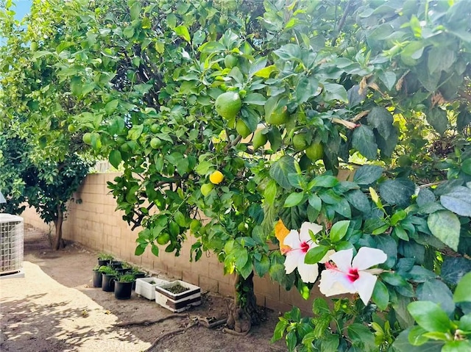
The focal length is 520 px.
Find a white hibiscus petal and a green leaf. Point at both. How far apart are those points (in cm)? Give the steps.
White hibiscus petal: pixel (365, 286), depth ≈ 87.7 cm
Green leaf: pixel (430, 316), depth ≈ 80.1 cm
Gap in the image plane ≈ 8.6 cm
Depth gap = 87.7 - 80.1 = 7.6 cm
Distance = √(gap in the image plane² + depth gap²) = √(8.6² + 7.6²) = 11.5 cm
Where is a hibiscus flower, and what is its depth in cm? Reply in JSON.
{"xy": [352, 273], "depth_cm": 89.3}
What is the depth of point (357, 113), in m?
1.09
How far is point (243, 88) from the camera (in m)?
1.06
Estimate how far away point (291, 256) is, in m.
1.00
